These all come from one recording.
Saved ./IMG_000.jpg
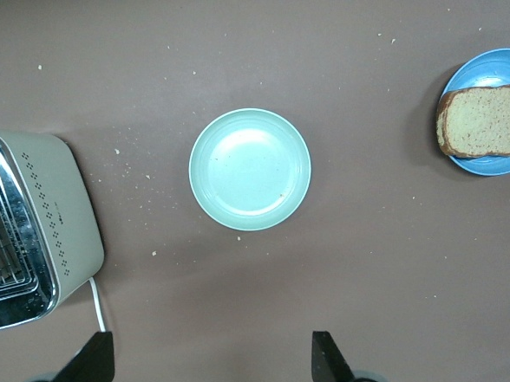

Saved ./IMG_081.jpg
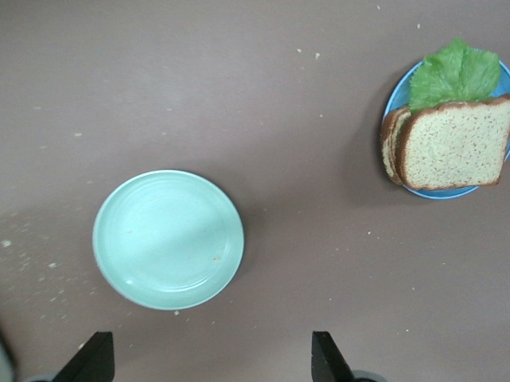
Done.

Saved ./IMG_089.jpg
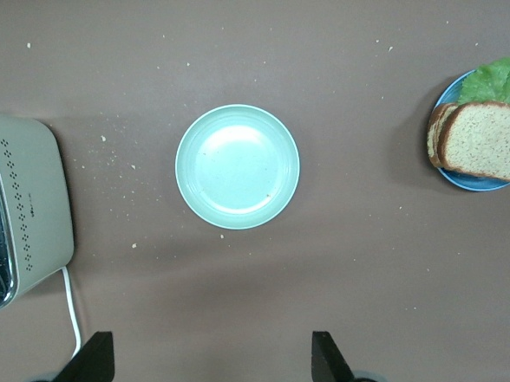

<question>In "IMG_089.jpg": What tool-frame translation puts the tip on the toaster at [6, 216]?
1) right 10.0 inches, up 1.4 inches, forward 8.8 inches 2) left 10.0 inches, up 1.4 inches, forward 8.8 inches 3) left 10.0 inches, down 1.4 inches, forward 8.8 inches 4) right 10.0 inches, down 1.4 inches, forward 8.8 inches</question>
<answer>2) left 10.0 inches, up 1.4 inches, forward 8.8 inches</answer>
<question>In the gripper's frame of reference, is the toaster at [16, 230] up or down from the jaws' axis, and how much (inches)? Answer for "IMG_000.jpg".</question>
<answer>Up 0.8 inches</answer>
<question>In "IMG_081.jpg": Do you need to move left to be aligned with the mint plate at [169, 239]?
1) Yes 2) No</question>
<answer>1) Yes</answer>
